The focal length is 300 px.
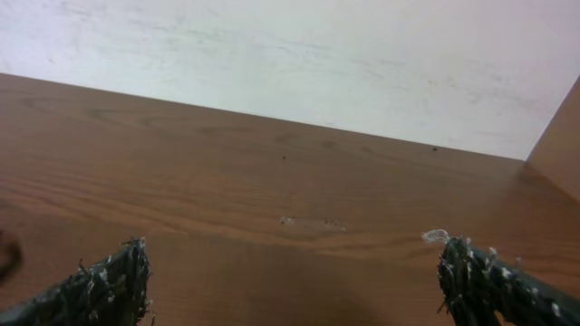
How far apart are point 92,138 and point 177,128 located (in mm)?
127

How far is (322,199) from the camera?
411mm

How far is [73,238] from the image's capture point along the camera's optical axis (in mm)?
286

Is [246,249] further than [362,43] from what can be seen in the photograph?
No

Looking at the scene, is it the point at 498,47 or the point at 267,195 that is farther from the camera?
the point at 498,47

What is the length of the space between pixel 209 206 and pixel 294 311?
16.1 cm

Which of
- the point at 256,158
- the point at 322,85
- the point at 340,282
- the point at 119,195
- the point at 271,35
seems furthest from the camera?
the point at 322,85

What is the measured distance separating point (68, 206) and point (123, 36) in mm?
359

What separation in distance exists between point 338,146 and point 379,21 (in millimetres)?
232

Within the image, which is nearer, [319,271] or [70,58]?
[319,271]

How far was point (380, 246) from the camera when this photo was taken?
1.146 ft

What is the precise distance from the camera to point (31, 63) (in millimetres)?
566

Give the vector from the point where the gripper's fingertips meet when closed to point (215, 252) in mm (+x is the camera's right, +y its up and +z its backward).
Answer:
(-74, -58, -207)

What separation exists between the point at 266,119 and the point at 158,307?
0.430 metres

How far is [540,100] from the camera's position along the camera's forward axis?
581mm

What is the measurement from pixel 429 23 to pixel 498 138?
30.1 cm

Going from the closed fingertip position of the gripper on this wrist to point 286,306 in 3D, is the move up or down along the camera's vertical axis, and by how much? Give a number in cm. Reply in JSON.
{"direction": "down", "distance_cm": 9.6}

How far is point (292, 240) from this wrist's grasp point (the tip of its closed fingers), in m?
0.246

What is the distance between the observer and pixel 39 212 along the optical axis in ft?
1.002

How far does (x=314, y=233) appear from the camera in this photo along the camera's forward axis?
352 millimetres

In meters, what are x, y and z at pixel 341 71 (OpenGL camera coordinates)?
(0.103, 0.172, -0.561)

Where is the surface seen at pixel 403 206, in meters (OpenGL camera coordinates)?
(0.171, -0.065, -0.430)

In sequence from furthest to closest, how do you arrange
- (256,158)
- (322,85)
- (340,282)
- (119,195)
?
(322,85)
(256,158)
(119,195)
(340,282)

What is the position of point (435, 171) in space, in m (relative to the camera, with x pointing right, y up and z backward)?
(0.274, -0.018, -0.542)

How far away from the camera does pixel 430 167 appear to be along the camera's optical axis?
55.3cm

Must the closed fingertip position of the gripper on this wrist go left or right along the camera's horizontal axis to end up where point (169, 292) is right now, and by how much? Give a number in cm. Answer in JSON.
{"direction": "left", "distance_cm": 10.4}

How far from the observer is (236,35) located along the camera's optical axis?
0.531m
